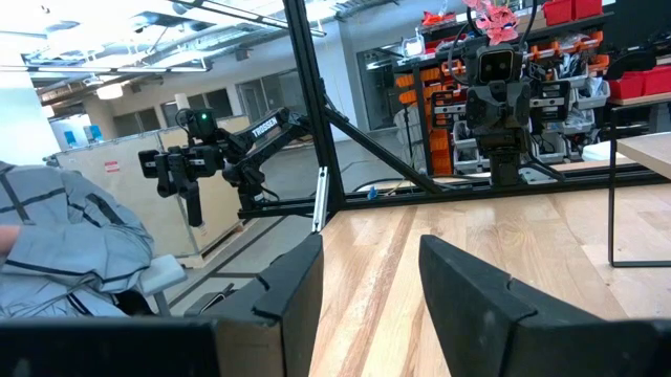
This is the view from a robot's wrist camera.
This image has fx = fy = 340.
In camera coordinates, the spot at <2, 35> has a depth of 3.49 m.
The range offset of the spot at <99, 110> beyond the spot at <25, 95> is 1.74 m.
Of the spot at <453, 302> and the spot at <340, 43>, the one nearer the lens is the spot at <453, 302>.
